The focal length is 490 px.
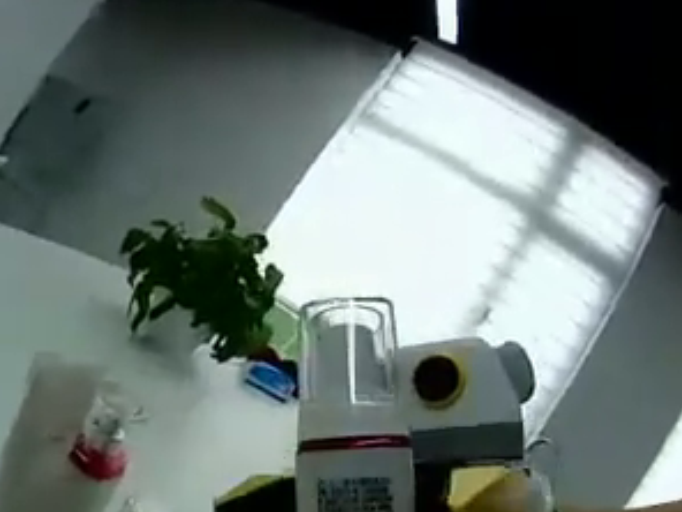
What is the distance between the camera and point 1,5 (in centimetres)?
193.5

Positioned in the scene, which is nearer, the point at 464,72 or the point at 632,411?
the point at 632,411

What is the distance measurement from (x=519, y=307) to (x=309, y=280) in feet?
3.675

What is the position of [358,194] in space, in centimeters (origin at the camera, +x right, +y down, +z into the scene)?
(9.5, -33.9, 267.6)

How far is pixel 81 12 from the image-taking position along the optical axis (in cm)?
247.0

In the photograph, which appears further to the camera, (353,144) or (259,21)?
(259,21)

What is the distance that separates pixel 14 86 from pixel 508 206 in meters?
2.951

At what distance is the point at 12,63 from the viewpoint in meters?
2.236

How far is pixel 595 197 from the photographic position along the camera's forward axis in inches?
95.78

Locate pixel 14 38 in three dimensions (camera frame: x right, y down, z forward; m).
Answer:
(-1.829, -1.367, 2.148)

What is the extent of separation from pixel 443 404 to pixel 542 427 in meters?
2.314

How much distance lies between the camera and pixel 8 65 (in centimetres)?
221.6

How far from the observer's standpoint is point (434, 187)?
261.0 centimetres

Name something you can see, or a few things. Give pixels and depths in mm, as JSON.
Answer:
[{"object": "white tube", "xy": [26, 476], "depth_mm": 200}, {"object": "red-collared pump bottle", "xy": [93, 487], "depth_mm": 245}]

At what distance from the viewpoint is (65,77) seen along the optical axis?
3.176 m

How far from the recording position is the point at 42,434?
205mm

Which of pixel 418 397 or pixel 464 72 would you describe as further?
pixel 464 72

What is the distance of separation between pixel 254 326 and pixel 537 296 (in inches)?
71.81
